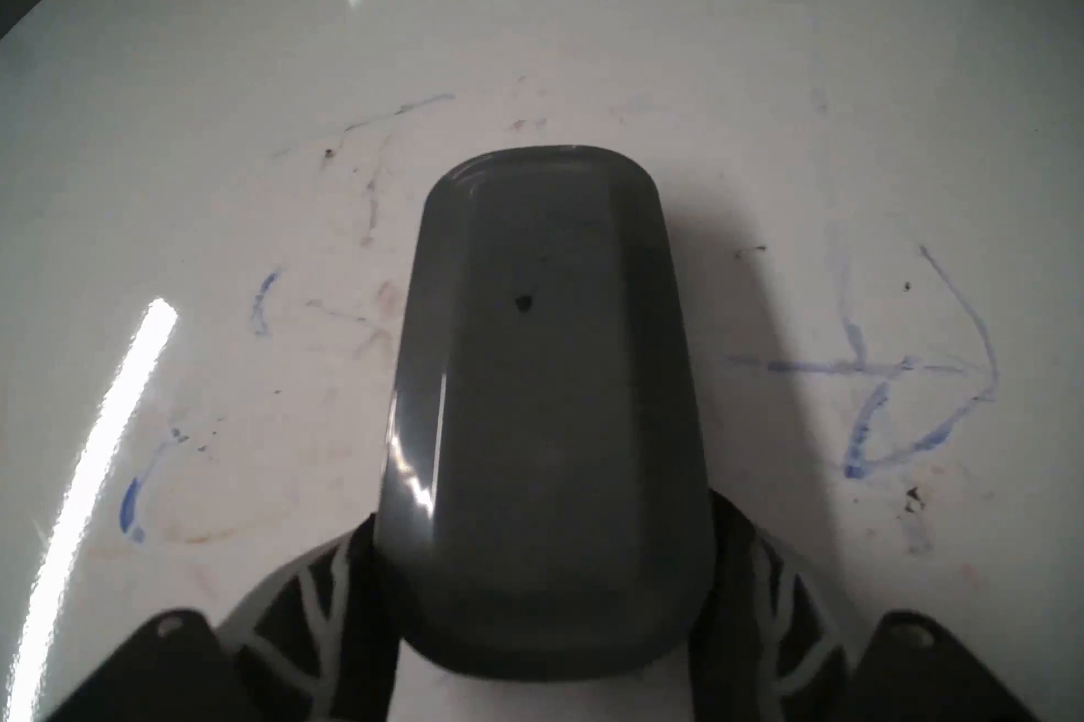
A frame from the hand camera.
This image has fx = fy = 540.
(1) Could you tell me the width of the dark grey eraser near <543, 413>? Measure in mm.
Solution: 60 millimetres
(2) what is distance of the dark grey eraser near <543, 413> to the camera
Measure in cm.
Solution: 9.5 centimetres
